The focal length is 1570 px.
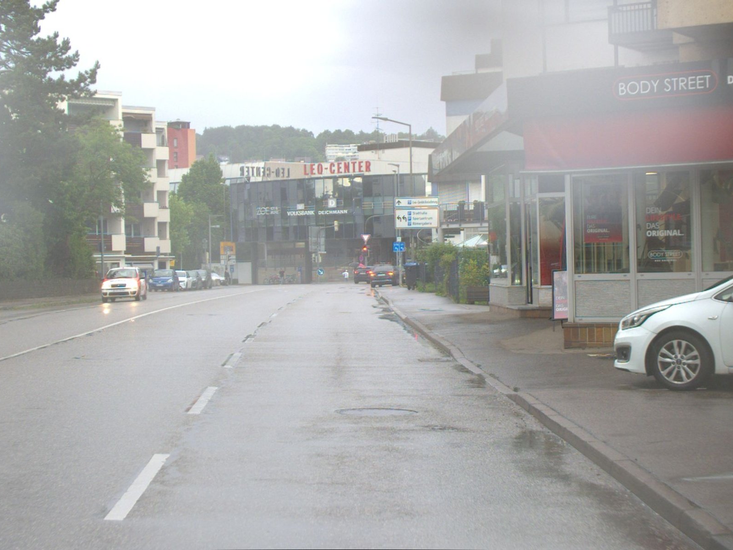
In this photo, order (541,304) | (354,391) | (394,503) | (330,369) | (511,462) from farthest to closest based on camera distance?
(541,304) > (330,369) > (354,391) > (511,462) > (394,503)

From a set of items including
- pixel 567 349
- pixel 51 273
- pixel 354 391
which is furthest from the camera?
pixel 51 273

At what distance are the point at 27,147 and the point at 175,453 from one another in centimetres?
5795

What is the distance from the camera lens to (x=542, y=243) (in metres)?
32.7

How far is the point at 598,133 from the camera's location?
21.3 meters

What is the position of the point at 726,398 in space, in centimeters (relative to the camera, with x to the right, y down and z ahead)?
(350, 119, 1530)

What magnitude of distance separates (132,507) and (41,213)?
6108 centimetres

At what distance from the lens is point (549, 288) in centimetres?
3106

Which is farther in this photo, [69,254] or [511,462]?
[69,254]

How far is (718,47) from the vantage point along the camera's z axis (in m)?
21.8

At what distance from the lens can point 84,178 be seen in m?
72.4

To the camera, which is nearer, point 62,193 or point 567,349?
point 567,349

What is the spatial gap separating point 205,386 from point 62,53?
53.4 metres

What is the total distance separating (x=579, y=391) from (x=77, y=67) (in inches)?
2180

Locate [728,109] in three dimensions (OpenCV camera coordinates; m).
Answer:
(4.68, -2.12, 20.39)

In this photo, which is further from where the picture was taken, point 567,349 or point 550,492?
point 567,349

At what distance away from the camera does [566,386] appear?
17.6 m

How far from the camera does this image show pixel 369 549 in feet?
27.9

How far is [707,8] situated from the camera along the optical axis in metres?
20.3

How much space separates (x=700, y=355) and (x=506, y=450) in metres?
4.27

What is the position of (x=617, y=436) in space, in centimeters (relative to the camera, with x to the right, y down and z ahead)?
(196, 125, 1231)

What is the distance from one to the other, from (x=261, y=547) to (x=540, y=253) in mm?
24863

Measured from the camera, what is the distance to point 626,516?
925 cm
